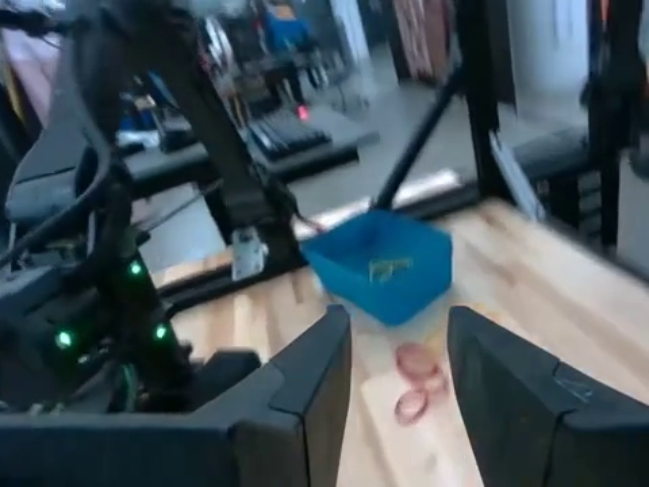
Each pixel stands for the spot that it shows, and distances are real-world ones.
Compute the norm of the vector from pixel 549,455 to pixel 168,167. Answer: around 40.0 inches
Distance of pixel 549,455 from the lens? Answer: around 2.3 inches
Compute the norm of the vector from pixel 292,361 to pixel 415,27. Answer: around 207.8 inches
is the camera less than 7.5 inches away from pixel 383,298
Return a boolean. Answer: false
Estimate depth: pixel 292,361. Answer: around 3.0 inches
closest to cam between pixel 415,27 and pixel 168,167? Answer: pixel 168,167
